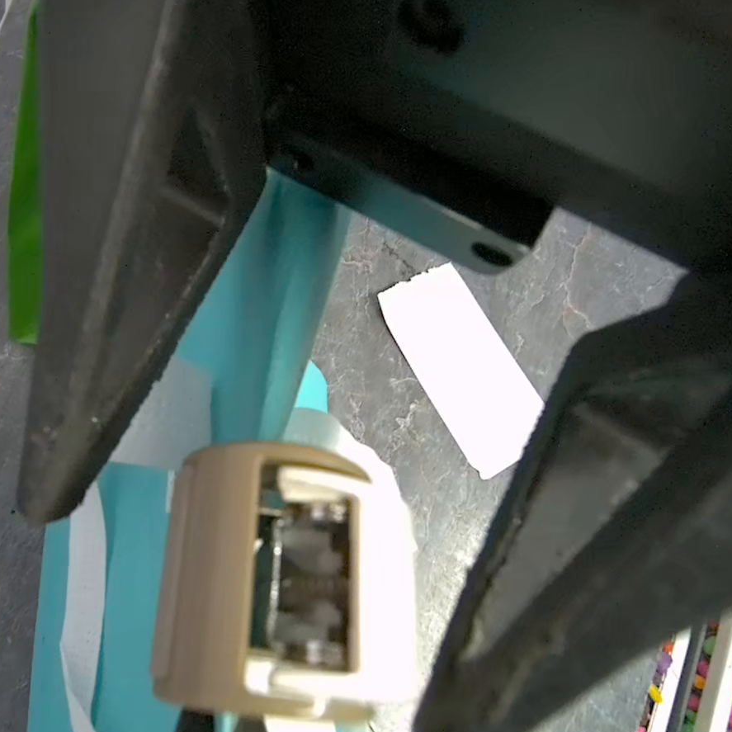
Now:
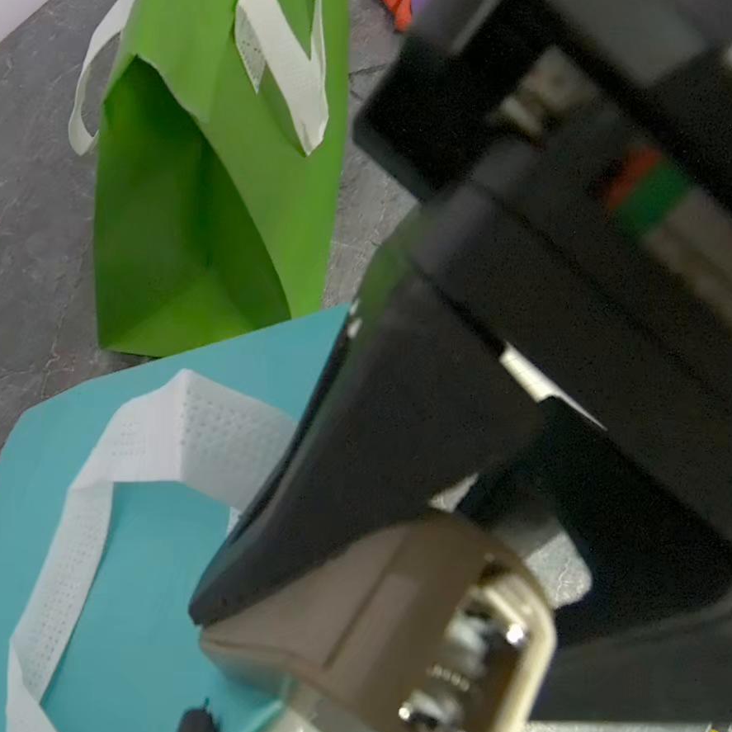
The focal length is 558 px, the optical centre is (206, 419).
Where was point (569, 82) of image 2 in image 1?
moved
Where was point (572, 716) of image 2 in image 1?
moved
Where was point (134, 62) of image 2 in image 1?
moved
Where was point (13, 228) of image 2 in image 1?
out of view
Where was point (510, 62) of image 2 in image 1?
moved
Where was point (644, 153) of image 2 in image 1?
moved
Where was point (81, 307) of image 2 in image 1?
out of view
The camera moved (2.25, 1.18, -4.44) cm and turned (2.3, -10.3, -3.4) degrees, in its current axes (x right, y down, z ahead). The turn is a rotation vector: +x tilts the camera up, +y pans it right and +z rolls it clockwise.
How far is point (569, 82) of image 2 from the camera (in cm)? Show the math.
In image 1: it moved, so can't triangulate
Depth: about 5.4 cm
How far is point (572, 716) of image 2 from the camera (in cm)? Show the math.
In image 1: it moved, so can't triangulate
Depth: about 8.1 cm
